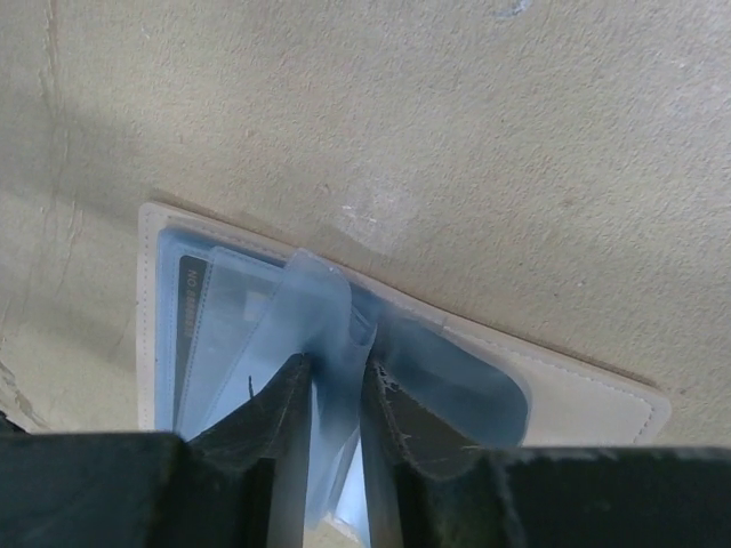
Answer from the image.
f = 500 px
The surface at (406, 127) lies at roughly 0.123 metres from the camera.
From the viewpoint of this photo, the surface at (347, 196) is 0.135 metres away.
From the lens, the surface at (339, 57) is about 0.122 metres away.
